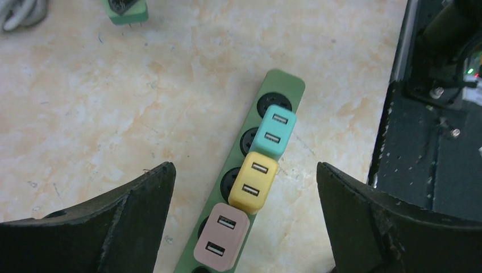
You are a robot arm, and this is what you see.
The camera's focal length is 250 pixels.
Q: From the viewpoint of someone facing the lens, which side is the socket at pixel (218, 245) on when compared to the green plug at pixel (136, 15), right or left? Return JSON.
A: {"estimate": "left"}
Q: Suppose you list the objects from nearest to farthest relative to the camera. Is the green plug at pixel (136, 15) listed later than the socket? Return JSON.
A: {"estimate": "yes"}
Q: Should the camera pan right to bring the green plug at pixel (136, 15) to the centre of the shot? Return JSON.
A: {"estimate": "no"}
